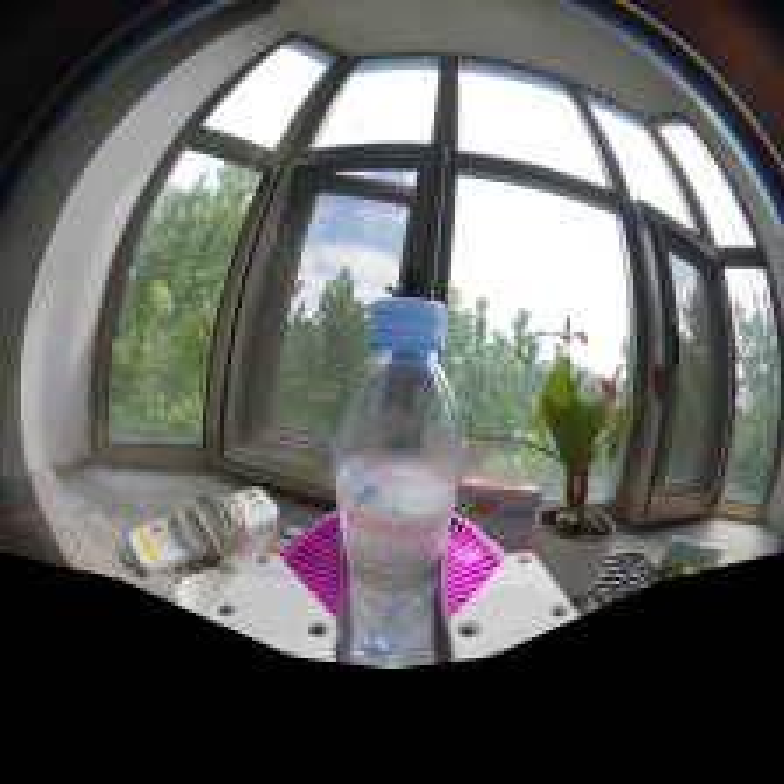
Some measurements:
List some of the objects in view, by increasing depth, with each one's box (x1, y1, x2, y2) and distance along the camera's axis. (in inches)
1. white power strip: [130, 486, 280, 574]; 12.5 in
2. potted plant: [504, 318, 665, 602]; 15.4 in
3. white cardboard box: [458, 476, 542, 553]; 17.9 in

